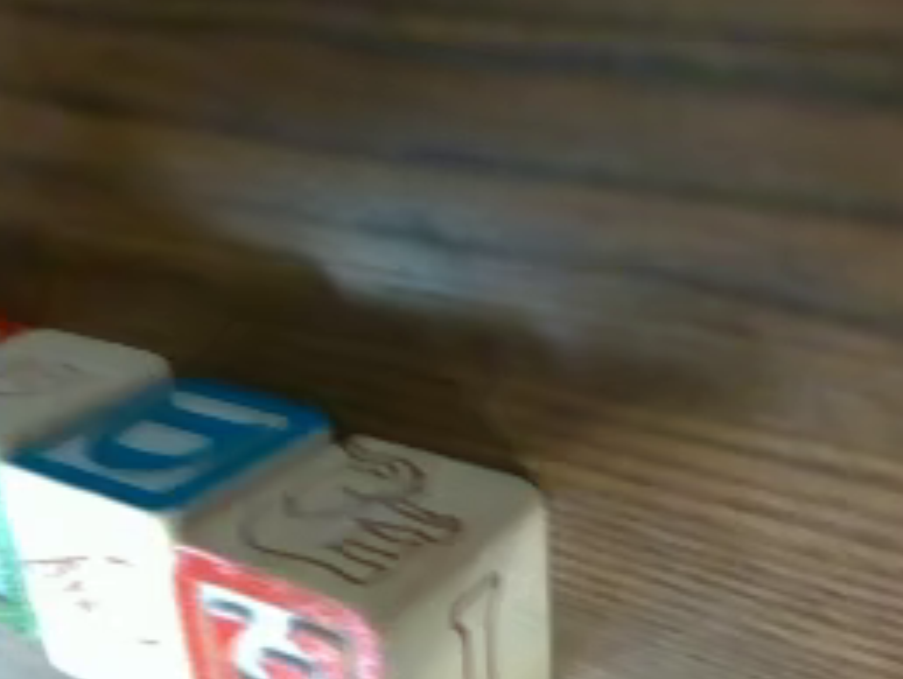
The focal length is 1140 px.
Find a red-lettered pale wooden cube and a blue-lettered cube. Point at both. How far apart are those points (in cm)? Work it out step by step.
Red-lettered pale wooden cube: pixel (365, 572), depth: about 11.0 cm
Blue-lettered cube: pixel (187, 446), depth: about 13.2 cm
Offset across the image: about 2.6 cm
Depth offset = 13.2 - 11.0 = 2.2 cm
Distance = sqrt(offset across the image^2 + depth offset^2) = sqrt(2.6^2 + 2.2^2) = 3.4 cm
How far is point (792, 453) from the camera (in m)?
0.108
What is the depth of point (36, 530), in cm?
13.1
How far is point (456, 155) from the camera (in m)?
0.117
